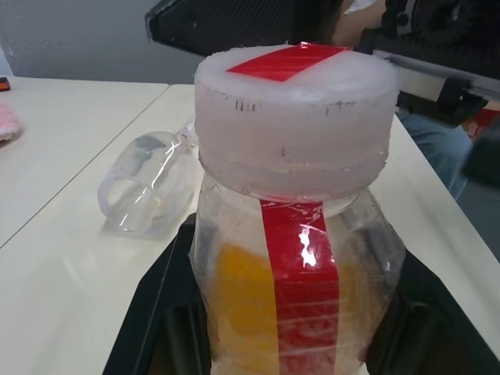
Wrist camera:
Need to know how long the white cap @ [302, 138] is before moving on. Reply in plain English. 1.5 in.
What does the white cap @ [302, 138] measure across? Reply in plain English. It measures about 0.9 in.
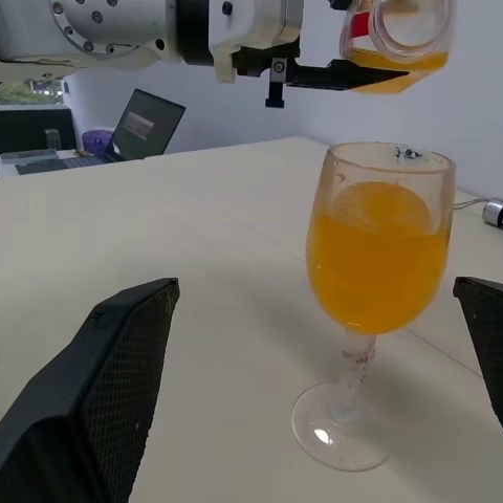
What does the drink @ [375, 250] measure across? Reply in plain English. It measures about 2.6 in.
